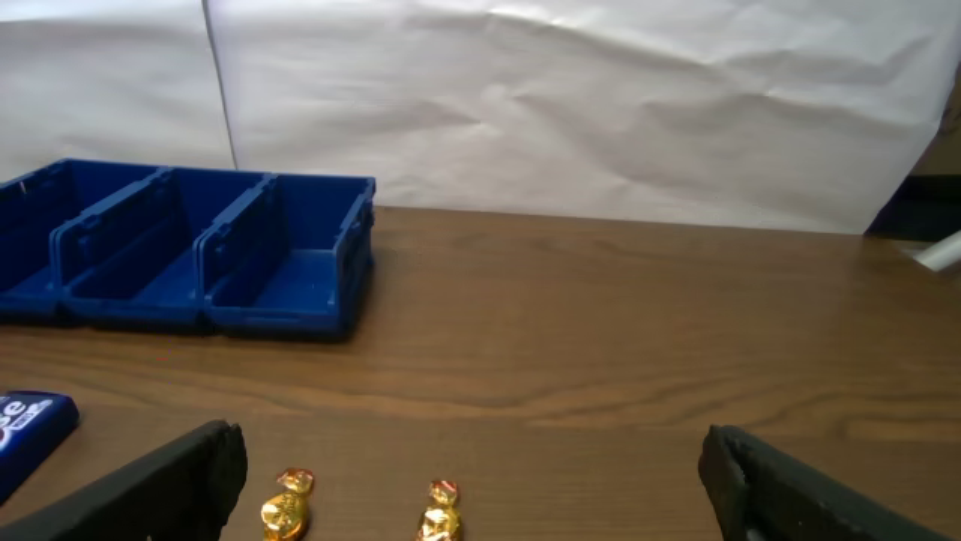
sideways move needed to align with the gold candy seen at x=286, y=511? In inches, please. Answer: 3.8 inches to the left
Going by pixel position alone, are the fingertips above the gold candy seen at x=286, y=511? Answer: yes
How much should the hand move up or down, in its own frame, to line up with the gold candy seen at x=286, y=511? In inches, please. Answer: 5.7 inches down
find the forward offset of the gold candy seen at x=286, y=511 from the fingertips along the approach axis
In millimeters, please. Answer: approximately 83 millimeters
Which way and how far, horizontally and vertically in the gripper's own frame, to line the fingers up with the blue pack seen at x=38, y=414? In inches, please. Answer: 9.8 inches to the left / 4.9 inches down
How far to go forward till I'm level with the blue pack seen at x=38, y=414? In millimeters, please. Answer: approximately 126 millimeters
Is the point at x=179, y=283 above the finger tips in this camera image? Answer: yes
